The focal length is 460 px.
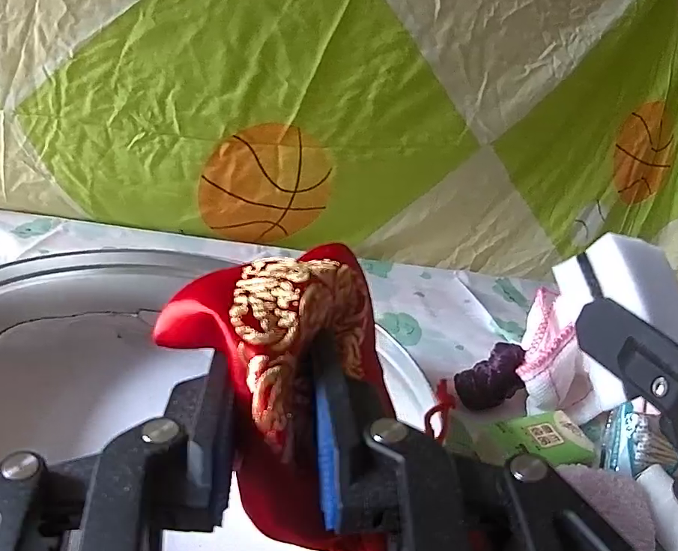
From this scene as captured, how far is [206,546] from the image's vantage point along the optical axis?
0.553 feet

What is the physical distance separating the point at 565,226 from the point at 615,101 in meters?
0.195

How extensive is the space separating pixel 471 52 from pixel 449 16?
1.89 inches

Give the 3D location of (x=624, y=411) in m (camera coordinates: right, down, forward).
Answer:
(0.188, 0.092, 0.248)

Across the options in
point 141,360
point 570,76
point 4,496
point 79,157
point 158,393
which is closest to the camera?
point 4,496

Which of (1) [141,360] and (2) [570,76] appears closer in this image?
(1) [141,360]

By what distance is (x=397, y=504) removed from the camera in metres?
0.069

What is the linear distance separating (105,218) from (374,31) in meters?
0.372

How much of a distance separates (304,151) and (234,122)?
0.081 meters

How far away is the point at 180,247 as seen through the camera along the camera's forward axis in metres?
0.488

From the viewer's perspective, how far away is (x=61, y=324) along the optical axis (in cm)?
27.1

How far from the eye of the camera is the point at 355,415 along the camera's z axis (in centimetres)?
8.7

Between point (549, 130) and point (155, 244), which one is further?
point (549, 130)

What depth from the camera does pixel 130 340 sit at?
0.953 ft

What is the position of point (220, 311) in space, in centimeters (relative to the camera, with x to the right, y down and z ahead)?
(-2.7, 0.9, 10.3)

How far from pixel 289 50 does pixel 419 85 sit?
147 millimetres

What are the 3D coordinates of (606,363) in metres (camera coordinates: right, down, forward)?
(0.084, 0.029, 0.125)

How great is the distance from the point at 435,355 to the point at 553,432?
143mm

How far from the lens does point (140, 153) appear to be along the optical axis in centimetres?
44.8

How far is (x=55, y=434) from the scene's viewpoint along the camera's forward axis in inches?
7.74

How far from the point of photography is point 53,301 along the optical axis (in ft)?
0.873

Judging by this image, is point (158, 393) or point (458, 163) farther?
point (458, 163)

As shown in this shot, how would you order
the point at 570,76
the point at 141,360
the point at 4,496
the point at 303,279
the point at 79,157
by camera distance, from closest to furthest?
1. the point at 4,496
2. the point at 303,279
3. the point at 141,360
4. the point at 79,157
5. the point at 570,76
